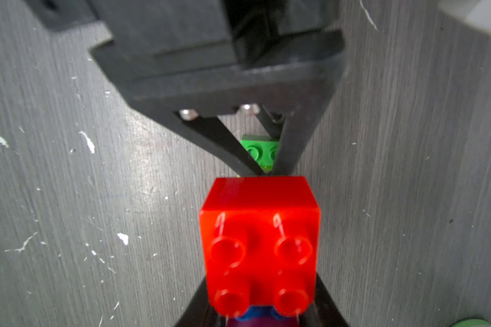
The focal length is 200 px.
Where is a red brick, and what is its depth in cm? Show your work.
Position in the image: (259, 235)
Endpoints: (202, 248), (318, 246)
Size in pixels = sqrt((318 - 202)^2 + (248 - 246)^2) = 116 px
Actual size ≈ 3.3 cm
Distance from the camera = focal length * actual size / size in pixels = 200 * 3.3 / 116 = 5.7 cm
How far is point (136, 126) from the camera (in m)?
0.145
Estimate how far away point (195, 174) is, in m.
0.154
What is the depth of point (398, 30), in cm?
14.0
